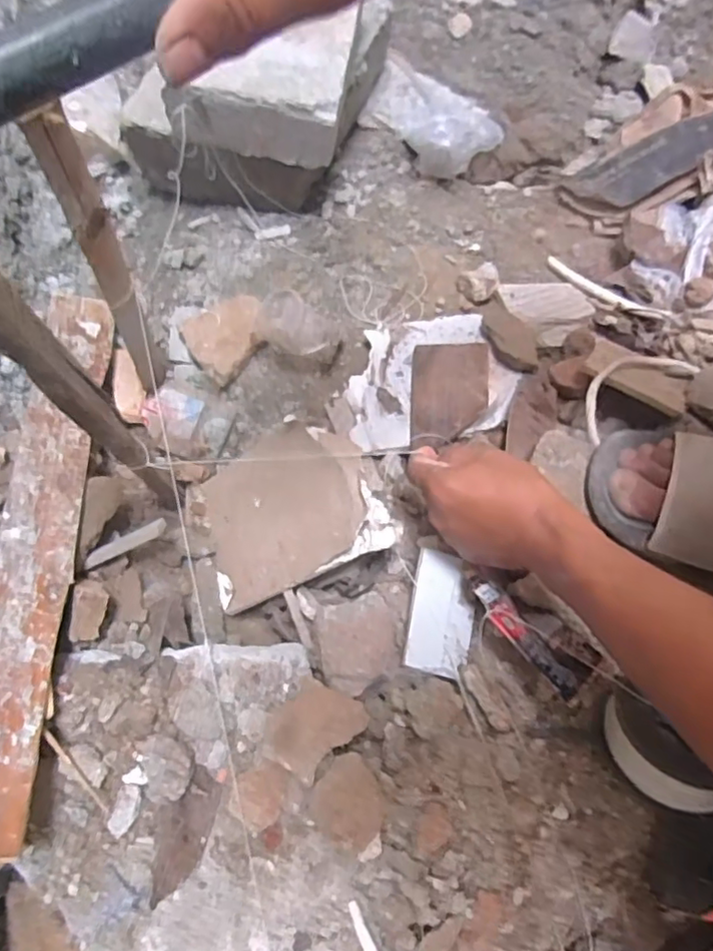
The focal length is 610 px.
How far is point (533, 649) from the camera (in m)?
0.406
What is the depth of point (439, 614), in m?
0.455
